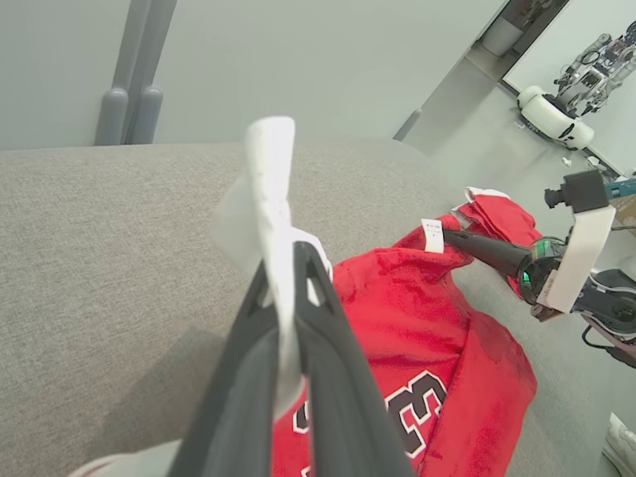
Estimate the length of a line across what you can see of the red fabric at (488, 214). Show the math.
Real span ~ 10.9 cm
Opposite edges: (460, 207), (534, 227)
Span in the image = sqrt((534 - 460)**2 + (227 - 207)**2) = 77 px
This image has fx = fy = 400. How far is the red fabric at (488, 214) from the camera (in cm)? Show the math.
Depth = focal length * real span / span in the image = 400 * 10.9 / 77 = 56.6 cm
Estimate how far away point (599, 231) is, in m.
0.296
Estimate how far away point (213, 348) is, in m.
0.257
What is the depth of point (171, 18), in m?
0.603
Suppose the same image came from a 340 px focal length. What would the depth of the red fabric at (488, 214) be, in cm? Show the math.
Depth = focal length * real span / span in the image = 340 * 10.9 / 77 = 48.1 cm
